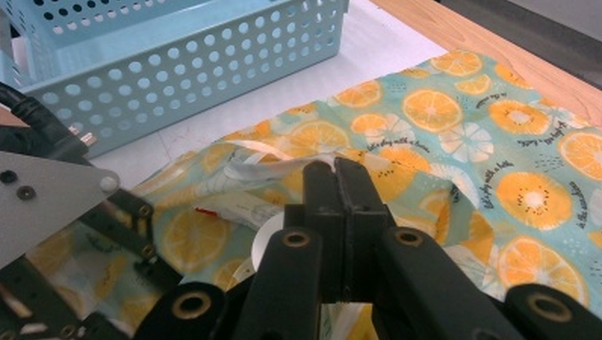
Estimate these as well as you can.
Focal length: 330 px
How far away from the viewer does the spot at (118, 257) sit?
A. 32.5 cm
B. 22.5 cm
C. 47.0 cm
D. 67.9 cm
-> B
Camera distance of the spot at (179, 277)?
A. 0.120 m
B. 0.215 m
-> B
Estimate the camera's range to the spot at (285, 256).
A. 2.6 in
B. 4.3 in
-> A
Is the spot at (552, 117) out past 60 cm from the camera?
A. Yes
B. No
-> B
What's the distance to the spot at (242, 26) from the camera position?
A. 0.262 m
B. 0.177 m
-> A
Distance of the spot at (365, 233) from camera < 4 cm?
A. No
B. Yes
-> A
